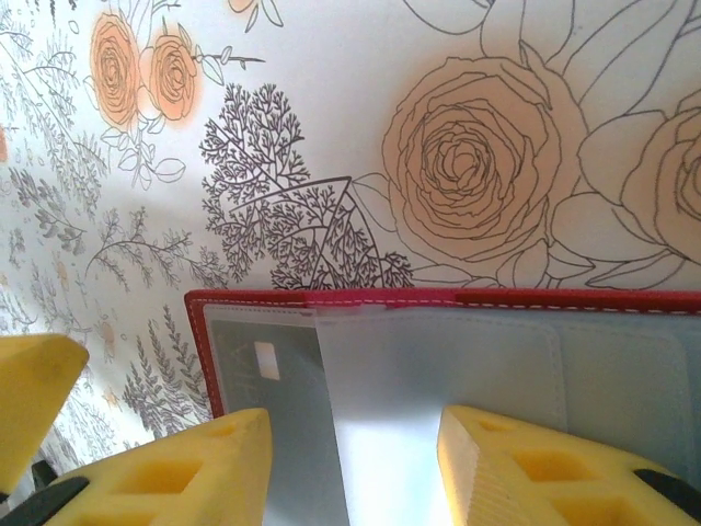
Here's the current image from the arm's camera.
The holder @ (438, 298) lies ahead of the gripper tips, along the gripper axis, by 1.0 cm.
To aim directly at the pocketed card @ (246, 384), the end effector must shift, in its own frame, down.
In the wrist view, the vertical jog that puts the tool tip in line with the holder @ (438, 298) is 2.6 cm up.
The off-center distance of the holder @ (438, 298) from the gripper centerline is 1.7 cm to the right.
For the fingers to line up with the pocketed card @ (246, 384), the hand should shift 3.5 cm to the left.
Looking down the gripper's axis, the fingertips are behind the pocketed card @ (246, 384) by 3.9 cm.
